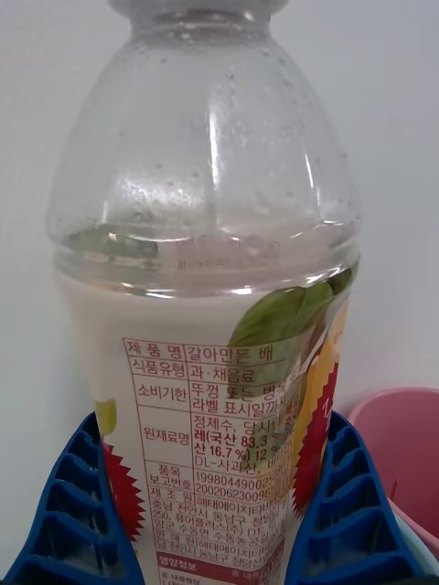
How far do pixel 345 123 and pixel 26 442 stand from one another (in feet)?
0.826

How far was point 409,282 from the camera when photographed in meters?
0.283

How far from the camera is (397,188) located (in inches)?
9.78

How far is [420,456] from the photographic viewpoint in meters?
0.317

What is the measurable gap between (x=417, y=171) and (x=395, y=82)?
0.061 meters

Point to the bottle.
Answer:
(210,303)

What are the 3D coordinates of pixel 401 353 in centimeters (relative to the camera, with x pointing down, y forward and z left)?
(5.0, 30.4, -15.6)

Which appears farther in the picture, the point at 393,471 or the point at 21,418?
the point at 393,471

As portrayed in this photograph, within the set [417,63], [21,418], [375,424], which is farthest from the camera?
[375,424]

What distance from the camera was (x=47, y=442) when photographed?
0.185 metres

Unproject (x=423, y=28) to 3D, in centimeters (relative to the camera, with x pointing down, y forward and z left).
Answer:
(-16.5, 22.1, -12.8)

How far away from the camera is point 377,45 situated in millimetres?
211

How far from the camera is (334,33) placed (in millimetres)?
198

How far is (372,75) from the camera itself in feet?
0.707

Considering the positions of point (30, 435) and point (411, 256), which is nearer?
point (30, 435)

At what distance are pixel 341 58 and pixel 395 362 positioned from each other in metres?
0.232

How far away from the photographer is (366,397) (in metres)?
0.297

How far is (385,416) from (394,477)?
62 mm
